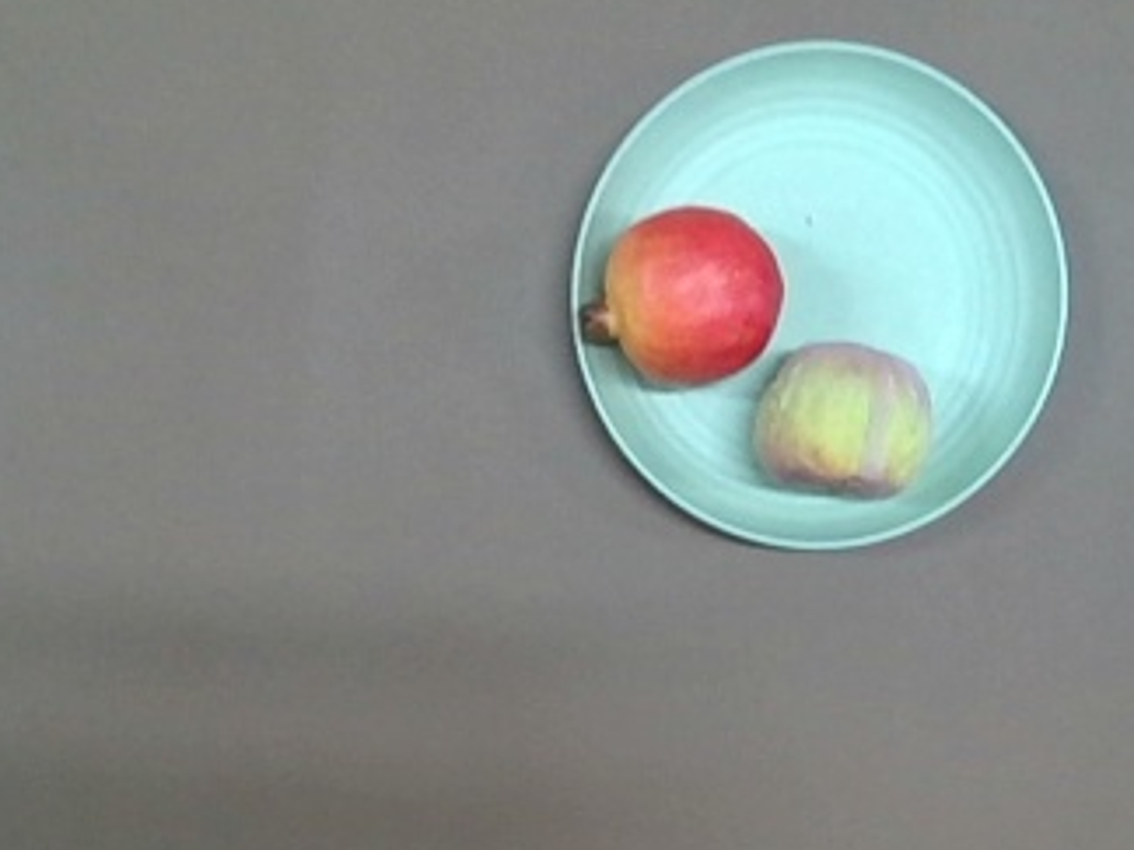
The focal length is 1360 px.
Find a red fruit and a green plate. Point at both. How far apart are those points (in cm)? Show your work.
Red fruit: pixel (691, 278), depth ≈ 56.2 cm
Green plate: pixel (901, 208), depth ≈ 62.3 cm
Gap across the image ≈ 10.8 cm
Depth gap = 62.3 - 56.2 = 6.1 cm
Distance = √(gap across the image² + depth gap²) = √(10.8² + 6.1²) = 12.4 cm
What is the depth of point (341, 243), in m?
0.619
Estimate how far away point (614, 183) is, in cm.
60.8
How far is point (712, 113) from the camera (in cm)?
60.7
